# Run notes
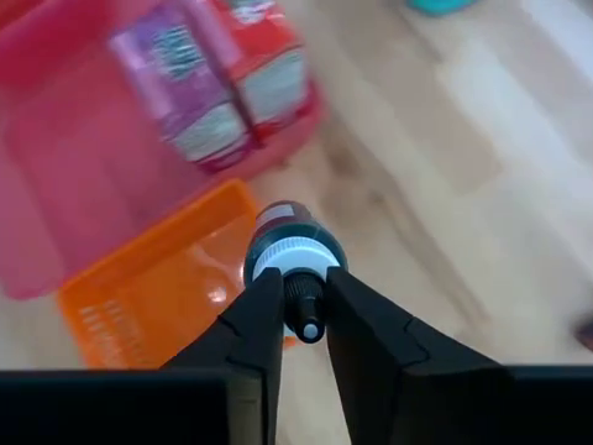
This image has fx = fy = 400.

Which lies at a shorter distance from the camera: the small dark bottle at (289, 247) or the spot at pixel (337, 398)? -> It looks like the small dark bottle at (289, 247) is nearer.
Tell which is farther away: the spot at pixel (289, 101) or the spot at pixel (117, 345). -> The spot at pixel (117, 345) is further away.
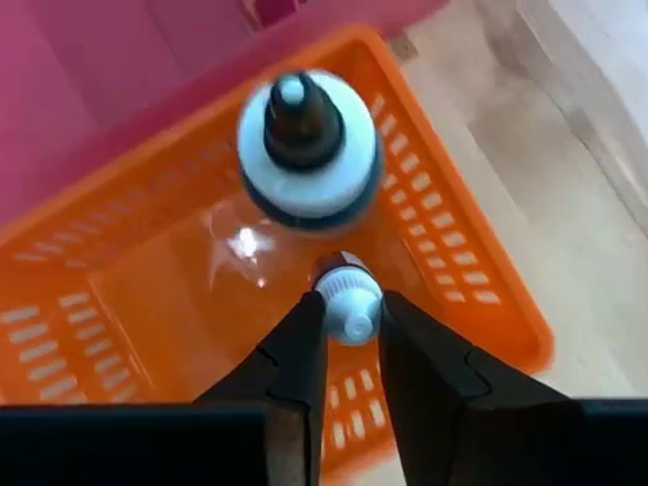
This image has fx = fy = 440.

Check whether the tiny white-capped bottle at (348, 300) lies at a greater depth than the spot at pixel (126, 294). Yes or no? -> No
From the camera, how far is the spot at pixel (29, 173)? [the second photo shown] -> I'd estimate 0.187 m.
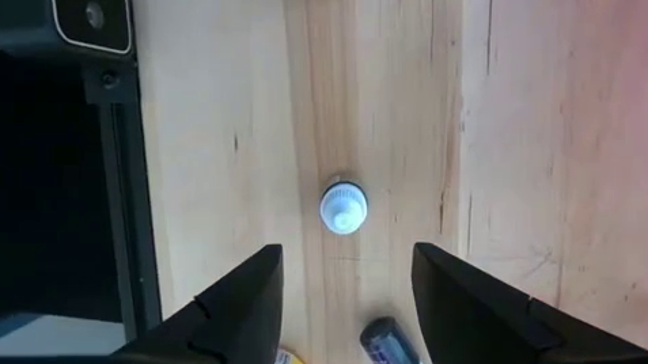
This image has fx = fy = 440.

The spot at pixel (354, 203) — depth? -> Its depth is about 0.162 m.
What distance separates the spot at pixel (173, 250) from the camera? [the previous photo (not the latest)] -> 0.182 m.
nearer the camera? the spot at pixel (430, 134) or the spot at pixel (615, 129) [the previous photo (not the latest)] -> Closer: the spot at pixel (430, 134)
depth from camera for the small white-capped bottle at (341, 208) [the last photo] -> I'd estimate 0.160 m.
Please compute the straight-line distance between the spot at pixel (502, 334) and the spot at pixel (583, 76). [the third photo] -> It's about 0.158 m.
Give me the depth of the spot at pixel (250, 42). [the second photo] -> That's 0.183 m.
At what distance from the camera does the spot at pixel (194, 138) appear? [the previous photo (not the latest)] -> It's roughly 0.129 m from the lens.
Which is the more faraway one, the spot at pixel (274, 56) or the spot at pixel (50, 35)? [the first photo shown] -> The spot at pixel (50, 35) is further.
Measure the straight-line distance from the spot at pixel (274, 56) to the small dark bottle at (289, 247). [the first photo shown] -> Approximately 0.129 m.
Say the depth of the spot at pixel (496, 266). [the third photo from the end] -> I'd say 0.301 m.
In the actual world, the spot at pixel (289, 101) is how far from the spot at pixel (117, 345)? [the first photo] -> 0.209 m or so.
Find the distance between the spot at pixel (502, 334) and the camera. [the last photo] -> Around 0.067 m.
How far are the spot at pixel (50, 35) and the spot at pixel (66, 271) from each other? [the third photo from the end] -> About 0.190 m.
